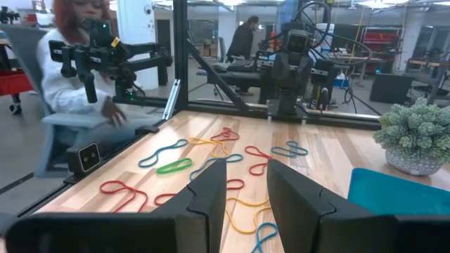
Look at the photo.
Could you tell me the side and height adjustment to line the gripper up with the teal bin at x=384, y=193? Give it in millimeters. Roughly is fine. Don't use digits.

two hundred thirty-nine millimetres to the right / one hundred sixty-four millimetres down

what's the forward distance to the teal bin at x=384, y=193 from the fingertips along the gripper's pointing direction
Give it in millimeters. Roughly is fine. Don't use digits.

two hundred millimetres

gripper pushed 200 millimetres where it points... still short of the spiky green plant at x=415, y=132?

yes

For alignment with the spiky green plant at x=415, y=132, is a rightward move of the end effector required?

yes

